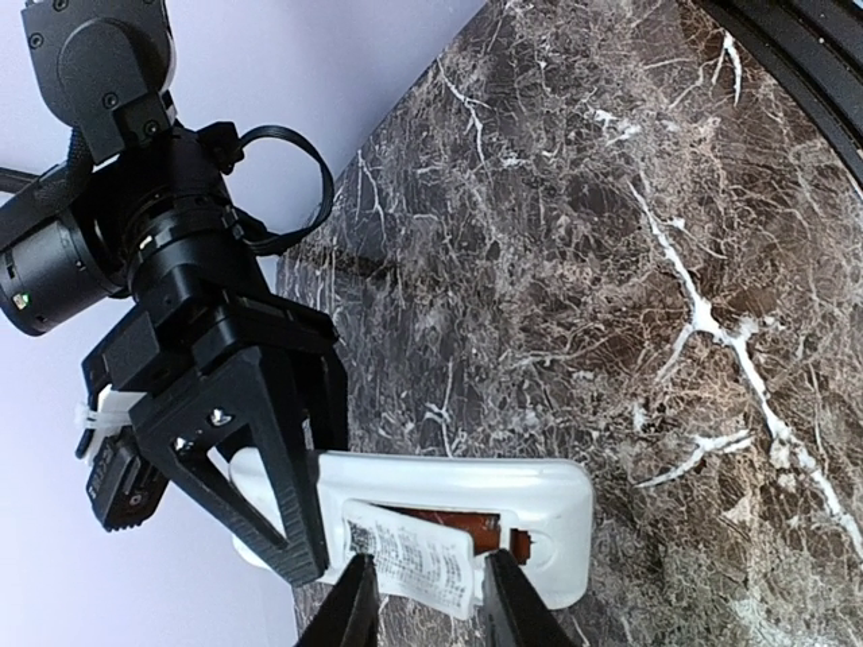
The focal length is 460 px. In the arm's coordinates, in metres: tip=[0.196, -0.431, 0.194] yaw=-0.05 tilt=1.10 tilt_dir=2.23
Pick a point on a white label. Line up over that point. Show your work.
White label: at (424, 558)
Where the gripper would land: (554, 543)
Error right in the image ≈ -0.027 m
Error up in the image ≈ -0.003 m
Image right, in the arm's axes = (cos(yaw), sin(yaw)) = (cos(-0.05), sin(-0.05)) = (0.999, -0.050)
Image up, in the arm's axes = (-sin(yaw), cos(yaw)) = (0.050, 0.999)
Move = error right × image right + error up × image up = -0.027 × (0.999, -0.050) + (-0.003) × (0.050, 0.999) = (-0.027, -0.002) m
Goal = tip + move = (0.196, -0.431) + (-0.027, -0.002) = (0.169, -0.433) m
Length of the move = √((-0.027)² + (-0.002)²) = 0.027 m
Lined up to begin with (within 0.02 m)? 0.027 ≥ 0.02, so no
